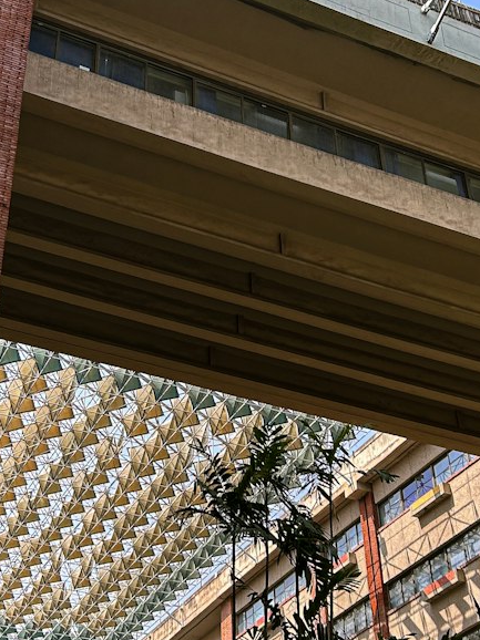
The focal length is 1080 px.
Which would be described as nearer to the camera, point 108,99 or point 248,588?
point 108,99

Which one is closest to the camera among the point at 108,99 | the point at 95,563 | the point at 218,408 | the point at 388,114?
the point at 108,99

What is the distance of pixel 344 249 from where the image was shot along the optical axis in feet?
63.1

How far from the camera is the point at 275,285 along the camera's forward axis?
19.9 metres

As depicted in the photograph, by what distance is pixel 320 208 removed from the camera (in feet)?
60.4

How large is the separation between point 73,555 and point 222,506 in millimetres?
22822

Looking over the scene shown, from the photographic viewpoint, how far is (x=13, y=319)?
66.0 feet

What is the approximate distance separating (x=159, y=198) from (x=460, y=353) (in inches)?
281

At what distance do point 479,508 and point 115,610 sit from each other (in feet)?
52.5

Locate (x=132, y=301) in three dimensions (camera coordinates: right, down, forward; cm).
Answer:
(-200, -34, 2002)

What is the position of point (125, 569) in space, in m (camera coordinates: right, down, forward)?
(-3.78, 8.25, 35.79)

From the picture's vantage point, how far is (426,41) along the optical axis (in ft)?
61.0

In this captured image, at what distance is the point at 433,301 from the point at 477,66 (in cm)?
424

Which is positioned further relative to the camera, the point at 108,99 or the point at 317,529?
the point at 108,99

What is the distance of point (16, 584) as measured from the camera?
37.9 m

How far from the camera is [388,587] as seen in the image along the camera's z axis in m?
32.7

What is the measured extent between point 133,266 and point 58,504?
17356mm

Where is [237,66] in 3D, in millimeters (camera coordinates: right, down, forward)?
(-43, -4337, 18490)

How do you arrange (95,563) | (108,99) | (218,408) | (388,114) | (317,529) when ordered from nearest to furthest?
(317,529), (108,99), (388,114), (218,408), (95,563)

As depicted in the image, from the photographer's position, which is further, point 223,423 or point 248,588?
point 248,588

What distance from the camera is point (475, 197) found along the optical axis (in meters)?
19.9

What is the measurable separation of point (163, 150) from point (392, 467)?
18873mm

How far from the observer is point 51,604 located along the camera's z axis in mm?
39609
